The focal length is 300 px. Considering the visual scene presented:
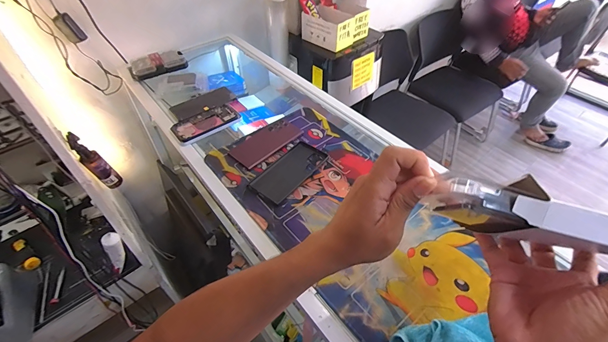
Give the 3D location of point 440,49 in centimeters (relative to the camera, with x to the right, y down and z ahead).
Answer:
(85.2, -75.9, 190.0)

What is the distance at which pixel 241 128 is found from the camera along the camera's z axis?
3.222 feet

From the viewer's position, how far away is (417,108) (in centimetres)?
174.7

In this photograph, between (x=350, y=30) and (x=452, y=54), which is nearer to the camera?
(x=350, y=30)

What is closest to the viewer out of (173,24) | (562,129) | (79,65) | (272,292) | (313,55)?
(272,292)

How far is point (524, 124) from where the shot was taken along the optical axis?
212.1 centimetres

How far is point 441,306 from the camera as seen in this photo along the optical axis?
44.1 centimetres

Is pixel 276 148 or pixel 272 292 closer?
pixel 272 292

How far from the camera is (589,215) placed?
0.755 ft

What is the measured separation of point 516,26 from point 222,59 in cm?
179.6

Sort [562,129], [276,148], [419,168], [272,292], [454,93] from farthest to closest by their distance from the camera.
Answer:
[562,129] → [454,93] → [276,148] → [272,292] → [419,168]

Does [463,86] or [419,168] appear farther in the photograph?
[463,86]

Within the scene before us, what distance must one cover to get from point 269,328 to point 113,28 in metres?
1.069

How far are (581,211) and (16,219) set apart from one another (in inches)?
44.52

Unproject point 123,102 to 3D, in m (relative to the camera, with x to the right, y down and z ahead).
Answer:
(-0.543, -0.206, 0.918)

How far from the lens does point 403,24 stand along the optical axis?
1710 millimetres

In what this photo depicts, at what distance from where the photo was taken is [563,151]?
2.054 meters

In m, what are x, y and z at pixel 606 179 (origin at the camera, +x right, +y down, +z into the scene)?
(1.834, 0.049, 1.849)

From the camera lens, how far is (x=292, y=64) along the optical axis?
1.145 m

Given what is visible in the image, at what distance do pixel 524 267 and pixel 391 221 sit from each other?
0.161 meters

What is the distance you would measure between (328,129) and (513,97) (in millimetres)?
2364

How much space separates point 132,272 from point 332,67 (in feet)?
2.883

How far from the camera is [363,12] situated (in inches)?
41.45
